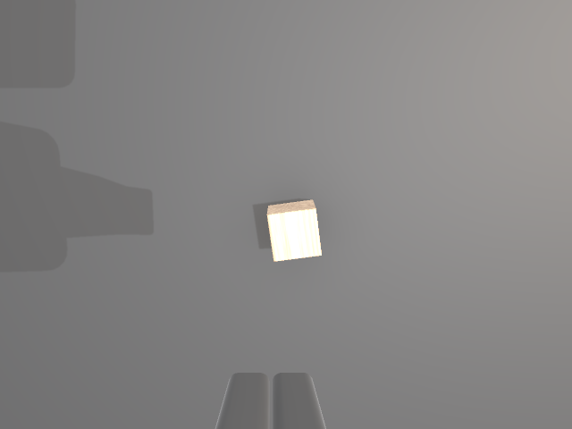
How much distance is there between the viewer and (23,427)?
13.53 inches

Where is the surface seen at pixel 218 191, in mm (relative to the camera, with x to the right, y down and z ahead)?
(-45, -15, 307)

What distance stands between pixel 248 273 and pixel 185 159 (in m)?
0.088

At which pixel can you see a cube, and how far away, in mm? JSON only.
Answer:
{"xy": [294, 231], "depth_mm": 282}

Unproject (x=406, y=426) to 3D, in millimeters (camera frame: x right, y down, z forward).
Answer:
(89, 157, 346)

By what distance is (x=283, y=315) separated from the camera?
32.6 cm

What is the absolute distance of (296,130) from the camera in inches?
11.77

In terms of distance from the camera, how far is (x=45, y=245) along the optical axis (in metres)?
0.314

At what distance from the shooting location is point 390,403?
0.341 meters

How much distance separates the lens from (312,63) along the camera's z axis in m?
0.290

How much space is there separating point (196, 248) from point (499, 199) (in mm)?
204

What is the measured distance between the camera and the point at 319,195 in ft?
1.011

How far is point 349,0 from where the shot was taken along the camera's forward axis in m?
0.283

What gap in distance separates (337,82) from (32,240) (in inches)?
8.97

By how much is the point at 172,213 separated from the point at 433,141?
0.579 ft

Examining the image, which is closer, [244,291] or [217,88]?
[217,88]

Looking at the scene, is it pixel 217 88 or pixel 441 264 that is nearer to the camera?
pixel 217 88
